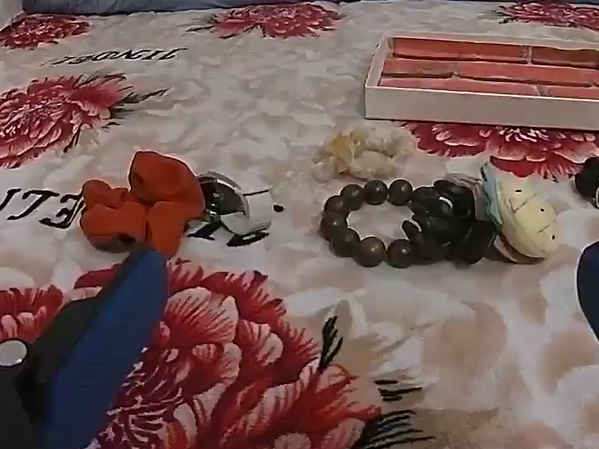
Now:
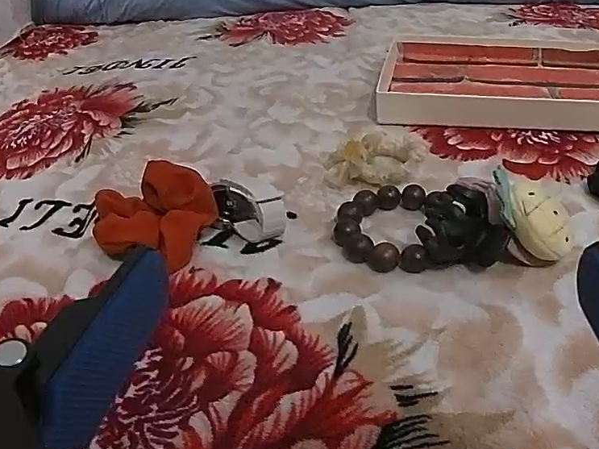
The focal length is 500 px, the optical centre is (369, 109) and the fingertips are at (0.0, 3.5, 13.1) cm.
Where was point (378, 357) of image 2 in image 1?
[363, 351]
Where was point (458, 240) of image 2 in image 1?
[444, 237]
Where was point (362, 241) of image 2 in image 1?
[348, 235]
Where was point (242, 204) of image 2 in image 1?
[229, 196]
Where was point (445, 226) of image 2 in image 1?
[431, 221]
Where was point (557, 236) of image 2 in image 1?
[543, 234]
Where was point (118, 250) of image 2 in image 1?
[105, 241]
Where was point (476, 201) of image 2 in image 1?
[462, 198]
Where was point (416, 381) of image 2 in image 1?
[400, 376]
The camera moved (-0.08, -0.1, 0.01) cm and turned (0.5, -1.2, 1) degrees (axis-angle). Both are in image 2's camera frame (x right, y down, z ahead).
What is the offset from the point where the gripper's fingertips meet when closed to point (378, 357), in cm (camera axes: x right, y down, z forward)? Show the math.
In image 1: (363, 351)
Lens distortion: too large to triangulate
Depth by eye ≈ 24.0 cm
Right of the camera ≈ 0.4 cm
Down from the camera ≈ 13.1 cm
Offset = (right, down, depth) - fingertips = (0.4, 13.1, 24.0) - (0.0, 3.5, 13.1) = (0.4, 9.6, 10.9) cm
Would closing now pinch that exact spot? no
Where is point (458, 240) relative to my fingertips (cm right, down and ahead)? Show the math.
In image 1: (444, 237)
Lens distortion: small
Corrected for the turn = (444, 237) rotated by (-0.5, 1.2, -1) degrees = (457, 241)
Parallax in x = 457 - 458 = -1 px, too small to triangulate
Depth by eye ≈ 30.0 cm
Right of the camera ≈ 5.5 cm
Down from the camera ≈ 8.2 cm
Offset = (right, down, depth) - fingertips = (5.5, 8.2, 30.0) - (0.0, 3.5, 13.1) = (5.5, 4.7, 16.9) cm
Would closing now pinch that exact spot? no
